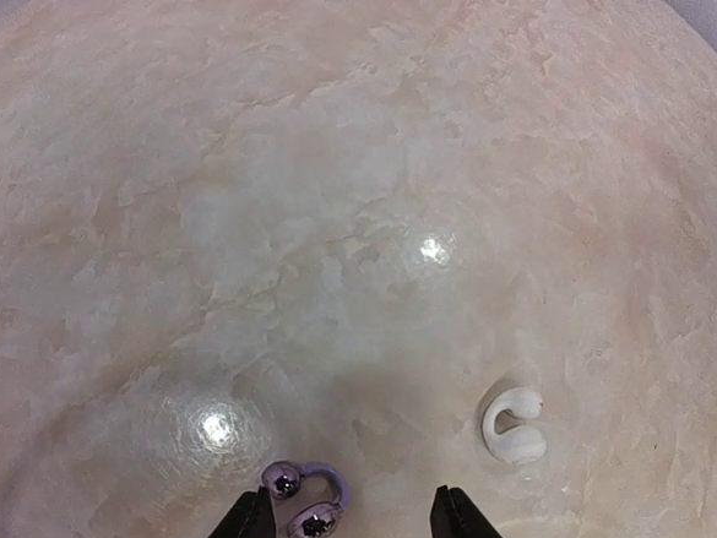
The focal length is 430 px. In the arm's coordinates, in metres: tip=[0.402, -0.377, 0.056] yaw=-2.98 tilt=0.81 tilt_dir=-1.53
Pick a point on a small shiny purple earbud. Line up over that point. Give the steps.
Small shiny purple earbud: pixel (316, 521)
Where the gripper would land: (335, 491)
Gap right in the picture ≈ -0.006 m
Gap up in the picture ≈ -0.008 m
Picture right, in the arm's axes = (cos(yaw), sin(yaw)) = (cos(-2.98), sin(-2.98)) = (-0.987, -0.161)
Picture up, in the arm's axes = (-sin(yaw), cos(yaw)) = (0.161, -0.987)
Move = gap right × picture right + gap up × picture up = -0.006 × (-0.987, -0.161) + (-0.008) × (0.161, -0.987) = (0.005, 0.009) m
New position = tip + move = (0.402, -0.377) + (0.005, 0.009) = (0.407, -0.368) m
Distance to move = √(0.005² + 0.009²) = 0.010 m
Lined up before the move (within 0.02 m)? 0.010 < 0.02, so yes
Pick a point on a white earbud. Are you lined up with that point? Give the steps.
White earbud: pixel (521, 444)
Where the gripper would land: (335, 491)
Gap right in the picture ≈ 0.063 m
Gap up in the picture ≈ 0.012 m
Picture right, in the arm's axes = (cos(yaw), sin(yaw)) = (cos(-2.98), sin(-2.98)) = (-0.987, -0.161)
Picture up, in the arm's axes = (-sin(yaw), cos(yaw)) = (0.161, -0.987)
Move = gap right × picture right + gap up × picture up = 0.063 × (-0.987, -0.161) + 0.012 × (0.161, -0.987) = (-0.060, -0.022) m
New position = tip + move = (0.402, -0.377) + (-0.060, -0.022) = (0.342, -0.399) m
Distance to move = √((-0.060)² + (-0.022)²) = 0.064 m
Lined up (within 0.02 m)? 0.064 ≥ 0.02, so no
